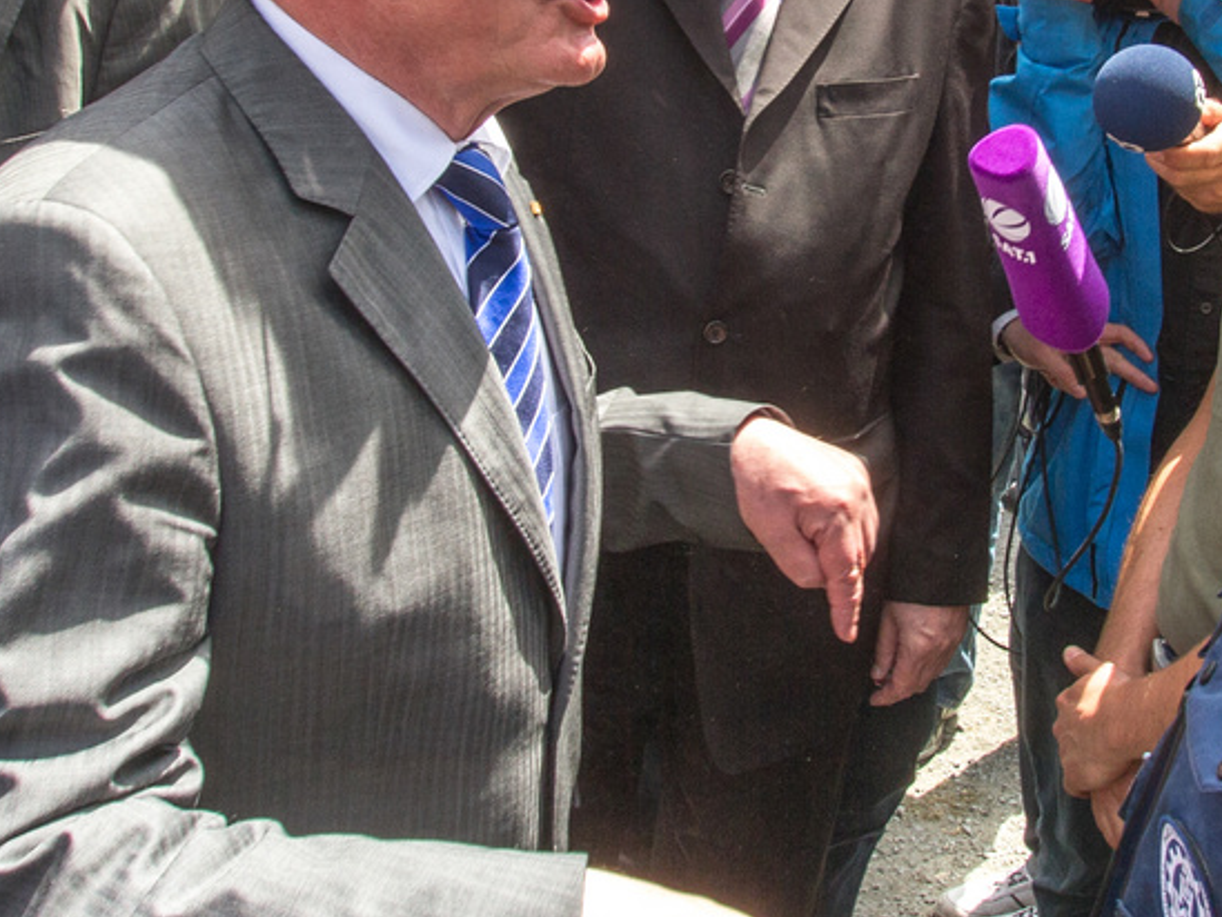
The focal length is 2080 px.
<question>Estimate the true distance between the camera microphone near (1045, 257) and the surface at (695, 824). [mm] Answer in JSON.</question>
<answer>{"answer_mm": 561}</answer>
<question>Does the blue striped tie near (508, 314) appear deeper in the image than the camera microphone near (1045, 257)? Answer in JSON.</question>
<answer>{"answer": false}</answer>
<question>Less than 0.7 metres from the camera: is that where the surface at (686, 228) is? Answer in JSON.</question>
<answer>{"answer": false}</answer>
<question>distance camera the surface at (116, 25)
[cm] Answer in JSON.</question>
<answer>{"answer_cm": 151.9}</answer>
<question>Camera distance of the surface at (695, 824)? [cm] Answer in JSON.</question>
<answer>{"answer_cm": 171.2}</answer>
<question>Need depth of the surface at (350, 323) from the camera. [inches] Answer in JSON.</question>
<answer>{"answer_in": 40.1}</answer>
